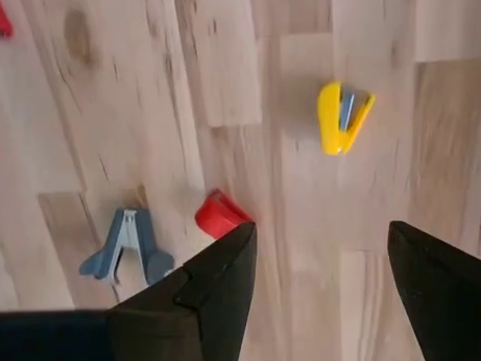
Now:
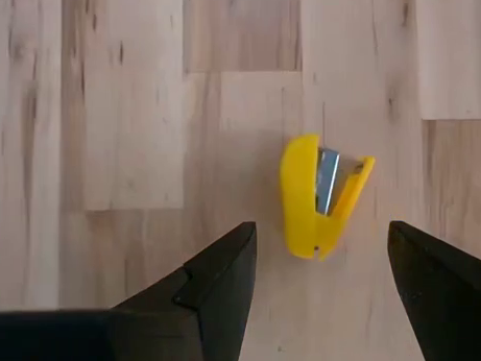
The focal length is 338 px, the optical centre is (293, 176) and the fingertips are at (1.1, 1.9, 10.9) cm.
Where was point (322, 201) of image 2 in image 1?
[343, 123]
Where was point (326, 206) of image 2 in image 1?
[345, 126]
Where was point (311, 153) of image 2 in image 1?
[335, 96]
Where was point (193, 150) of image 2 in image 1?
[265, 89]
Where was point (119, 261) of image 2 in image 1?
[231, 155]
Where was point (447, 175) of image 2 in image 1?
[429, 101]
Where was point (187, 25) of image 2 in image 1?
[254, 3]
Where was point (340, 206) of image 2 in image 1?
[354, 125]
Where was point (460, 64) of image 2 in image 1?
[449, 17]
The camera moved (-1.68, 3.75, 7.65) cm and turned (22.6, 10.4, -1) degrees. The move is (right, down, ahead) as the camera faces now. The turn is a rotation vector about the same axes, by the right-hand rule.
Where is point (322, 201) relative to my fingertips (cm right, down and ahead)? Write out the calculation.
Same point in image 1: (343, 123)
Lens distortion: small
Corrected for the turn = (343, 123) rotated by (-22.6, -10.4, 1) degrees = (281, 259)
Shift in y = 259 - 201 = 58 px
Pixels from centre = 259 - 176 = 83 px
Depth = (focal length · move down - pixels from centre · move ahead) / shift = (338 · 3.75 - 83 · 7.65) / 58 = (1267.5 - 634.95) / 58 = 632.55 / 58 = 10.9 cm
Right of the camera = (x - centre x) · depth / focal length = (322 - 293) · 10.9 / 338 = 0.9 cm
Down from the camera = (y - centre y) · depth / focal length = (201 - 176) · 10.9 / 338 = 0.8 cm
Offset = (right, down, depth) - fingertips = (0.9, 0.8, 10.9) - (1.1, 1.9, 10.9) = (-0.2, -1.1, 0.0) cm
Between the fingers? yes
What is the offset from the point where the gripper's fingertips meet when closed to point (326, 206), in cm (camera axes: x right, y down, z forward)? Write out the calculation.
Same point in image 1: (345, 126)
Lens distortion: small
Corrected for the turn = (345, 126) rotated by (-22.6, -10.4, 1) degrees = (283, 262)
Shift in y = 262 - 206 = 56 px
Pixels from centre = 262 - 176 = 86 px
Depth = (focal length · move down - pixels from centre · move ahead) / shift = (338 · 3.75 - 86 · 7.65) / 56 = (1267.5 - 657.9) / 56 = 609.6 / 56 = 10.9 cm
Right of the camera = (x - centre x) · depth / focal length = (326 - 293) · 10.9 / 338 = 1.1 cm
Down from the camera = (y - centre y) · depth / focal length = (206 - 176) · 10.9 / 338 = 1.0 cm
Offset = (right, down, depth) - fingertips = (1.1, 1.0, 10.9) - (1.1, 1.9, 10.9) = (0.0, -0.9, 0.0) cm
Between the fingers? yes
